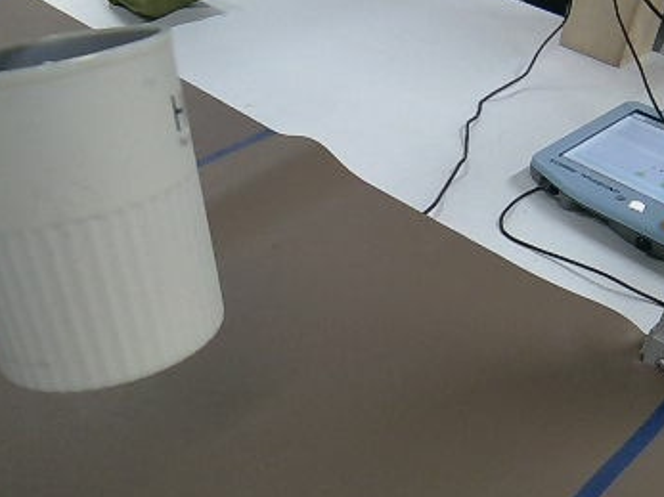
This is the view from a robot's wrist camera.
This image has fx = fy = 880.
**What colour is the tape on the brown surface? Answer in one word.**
Blue

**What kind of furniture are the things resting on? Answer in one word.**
Table

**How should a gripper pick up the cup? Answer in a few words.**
Grip the sides gently, keeping it upright.

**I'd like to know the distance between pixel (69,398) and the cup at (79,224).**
Approx. 0.249 metres.

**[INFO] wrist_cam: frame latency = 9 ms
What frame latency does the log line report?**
The log line reports a frame latency of 9 ms.

